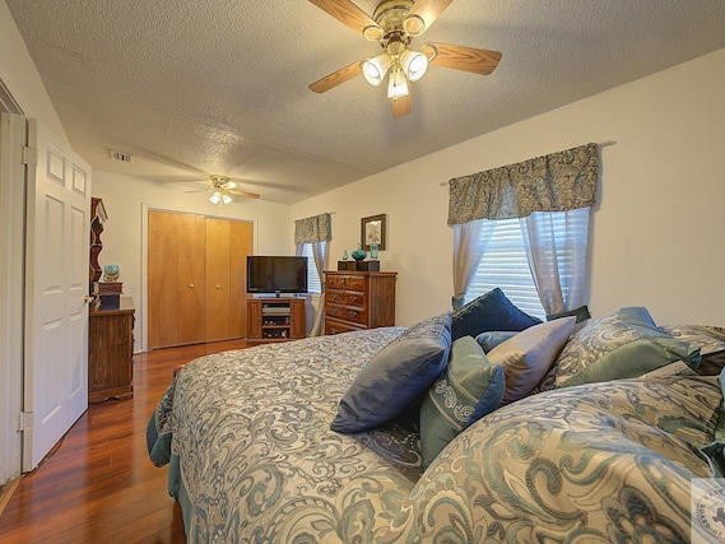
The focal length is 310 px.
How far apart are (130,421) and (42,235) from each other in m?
1.49

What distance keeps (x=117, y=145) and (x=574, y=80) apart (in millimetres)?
3933

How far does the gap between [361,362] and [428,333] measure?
0.65 metres

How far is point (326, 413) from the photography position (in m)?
1.05

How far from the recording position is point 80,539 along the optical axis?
133 cm

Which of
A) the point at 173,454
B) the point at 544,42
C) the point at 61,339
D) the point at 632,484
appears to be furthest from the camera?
the point at 61,339

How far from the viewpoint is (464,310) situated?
146cm

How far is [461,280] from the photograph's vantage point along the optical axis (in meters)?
2.87

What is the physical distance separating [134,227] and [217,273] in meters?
1.26

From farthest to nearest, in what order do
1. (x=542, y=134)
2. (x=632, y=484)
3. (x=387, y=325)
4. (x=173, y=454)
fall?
(x=387, y=325), (x=542, y=134), (x=173, y=454), (x=632, y=484)

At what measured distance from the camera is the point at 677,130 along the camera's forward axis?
1866 mm

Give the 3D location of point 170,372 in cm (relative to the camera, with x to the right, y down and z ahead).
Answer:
(-219, 114, 345)

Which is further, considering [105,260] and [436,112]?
[105,260]

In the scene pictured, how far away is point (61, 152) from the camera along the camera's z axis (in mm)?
2005

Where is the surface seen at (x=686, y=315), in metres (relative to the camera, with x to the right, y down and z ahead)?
(1.91, 0.25, 1.85)

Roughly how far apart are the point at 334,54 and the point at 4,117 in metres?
1.80

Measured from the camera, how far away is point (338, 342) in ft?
6.60

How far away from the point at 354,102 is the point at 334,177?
182 centimetres

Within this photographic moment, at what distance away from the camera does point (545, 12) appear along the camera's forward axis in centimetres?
147

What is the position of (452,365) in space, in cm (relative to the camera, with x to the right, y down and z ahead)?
(25, 26, 86)

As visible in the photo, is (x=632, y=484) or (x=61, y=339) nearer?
(x=632, y=484)

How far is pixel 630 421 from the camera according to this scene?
0.53 meters

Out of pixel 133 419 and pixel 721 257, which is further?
pixel 133 419
